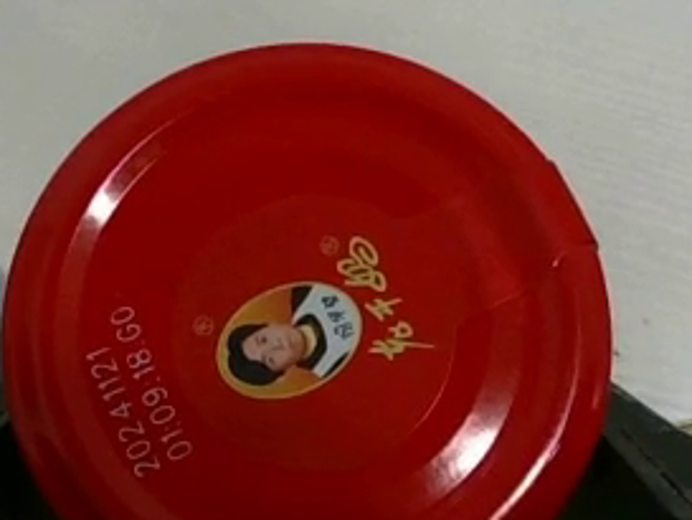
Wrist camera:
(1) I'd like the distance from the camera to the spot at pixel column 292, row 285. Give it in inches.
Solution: 4.2
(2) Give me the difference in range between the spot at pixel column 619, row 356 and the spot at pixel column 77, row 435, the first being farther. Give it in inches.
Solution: 5.7
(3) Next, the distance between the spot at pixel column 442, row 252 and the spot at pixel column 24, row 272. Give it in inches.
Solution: 1.8
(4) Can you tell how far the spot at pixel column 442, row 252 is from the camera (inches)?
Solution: 4.3
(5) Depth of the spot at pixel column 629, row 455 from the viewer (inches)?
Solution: 4.1
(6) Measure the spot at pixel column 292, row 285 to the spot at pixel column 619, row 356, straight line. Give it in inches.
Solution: 6.2
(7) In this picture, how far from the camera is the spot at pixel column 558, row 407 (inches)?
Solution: 4.1
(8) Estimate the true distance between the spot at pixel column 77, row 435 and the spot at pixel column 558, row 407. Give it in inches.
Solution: 1.9
